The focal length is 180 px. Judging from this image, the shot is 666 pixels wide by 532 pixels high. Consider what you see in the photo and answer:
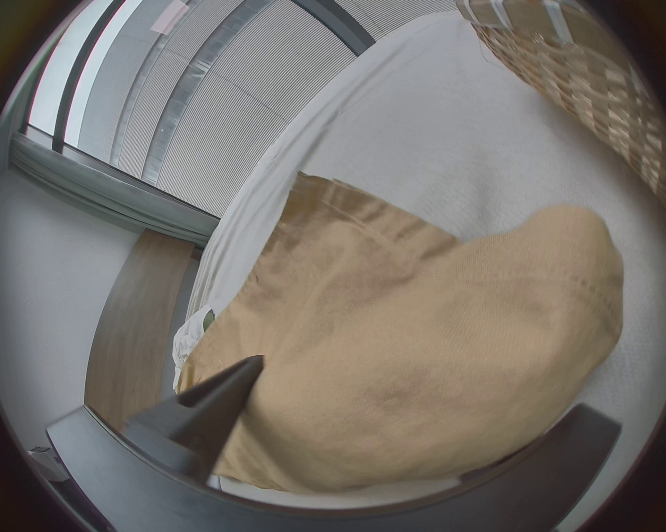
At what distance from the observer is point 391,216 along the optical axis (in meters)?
0.107

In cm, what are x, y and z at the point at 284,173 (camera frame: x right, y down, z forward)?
(-9.4, -18.2, 32.0)

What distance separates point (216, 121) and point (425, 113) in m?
1.118

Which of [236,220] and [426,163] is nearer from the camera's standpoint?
[426,163]

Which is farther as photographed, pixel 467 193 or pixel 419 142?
pixel 419 142

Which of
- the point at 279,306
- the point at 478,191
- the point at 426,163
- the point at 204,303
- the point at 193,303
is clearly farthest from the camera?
the point at 193,303

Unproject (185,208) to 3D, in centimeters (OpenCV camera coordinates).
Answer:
(-93.0, -36.4, 90.6)

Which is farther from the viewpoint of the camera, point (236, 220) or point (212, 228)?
point (212, 228)

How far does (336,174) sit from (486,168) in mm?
143

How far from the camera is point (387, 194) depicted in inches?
4.77

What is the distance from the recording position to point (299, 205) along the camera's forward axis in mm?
172

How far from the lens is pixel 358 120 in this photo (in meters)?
0.197

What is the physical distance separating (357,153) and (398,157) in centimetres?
6.0

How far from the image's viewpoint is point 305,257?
0.153 m

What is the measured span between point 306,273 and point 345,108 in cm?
29.6

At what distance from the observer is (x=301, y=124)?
0.445 m

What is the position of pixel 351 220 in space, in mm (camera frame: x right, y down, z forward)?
(13, -34, 130)

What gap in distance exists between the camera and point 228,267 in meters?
0.379

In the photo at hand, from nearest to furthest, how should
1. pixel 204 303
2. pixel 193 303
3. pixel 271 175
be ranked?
pixel 271 175, pixel 204 303, pixel 193 303

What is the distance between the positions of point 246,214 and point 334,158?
1.032ft

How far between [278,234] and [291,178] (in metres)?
0.137

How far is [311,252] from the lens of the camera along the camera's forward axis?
149 millimetres

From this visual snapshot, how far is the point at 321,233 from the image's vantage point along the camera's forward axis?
0.147 metres
